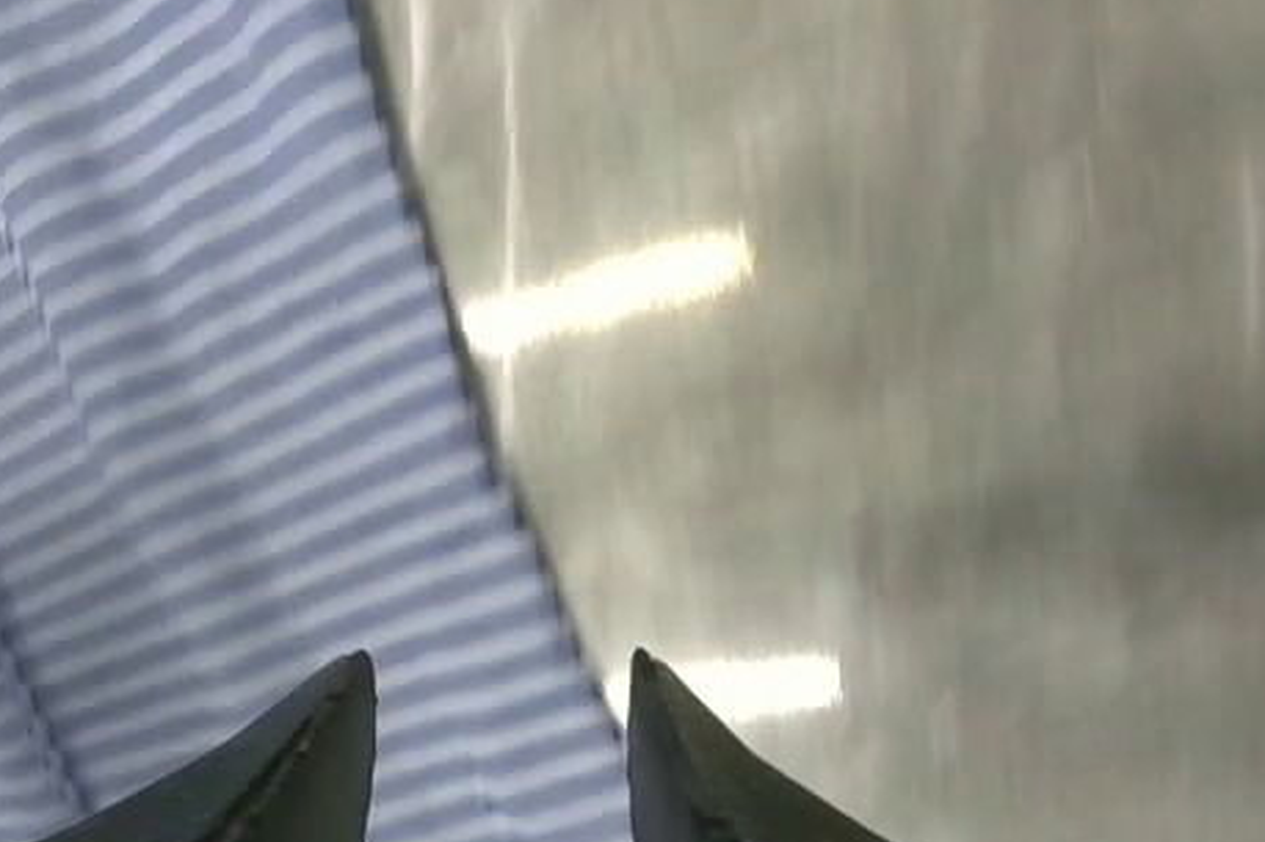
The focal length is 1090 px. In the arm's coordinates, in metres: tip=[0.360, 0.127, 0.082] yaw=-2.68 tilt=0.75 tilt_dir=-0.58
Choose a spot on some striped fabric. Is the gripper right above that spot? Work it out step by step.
Striped fabric: pixel (51, 415)
Where the gripper would land: (667, 563)
Offset right in the image: about -0.158 m
Offset up in the image: about 0.021 m
Image right, in the arm's axes = (cos(yaw), sin(yaw)) = (cos(-2.68), sin(-2.68)) = (-0.895, -0.445)
Image up, in the arm's axes = (-sin(yaw), cos(yaw)) = (0.445, -0.895)
Move = offset right * image right + offset up * image up = -0.158 * (-0.895, -0.445) + 0.021 * (0.445, -0.895) = (0.151, 0.052) m
New position = tip + move = (0.360, 0.127) + (0.151, 0.052) = (0.511, 0.179) m
Length of the move = sqrt(0.151^2 + 0.052^2) = 0.160 m
Lined up (within 0.02 m)? 0.160 >= 0.02, so no
